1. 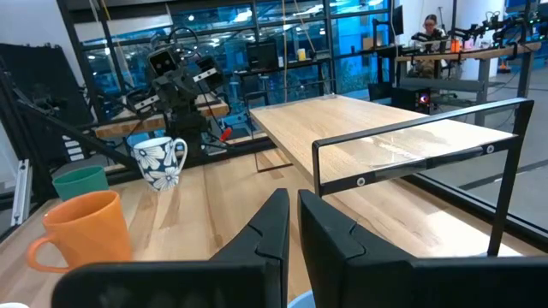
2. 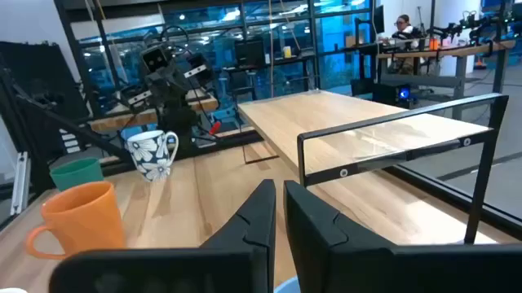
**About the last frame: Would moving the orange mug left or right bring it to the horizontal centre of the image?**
right

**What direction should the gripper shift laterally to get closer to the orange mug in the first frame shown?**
left

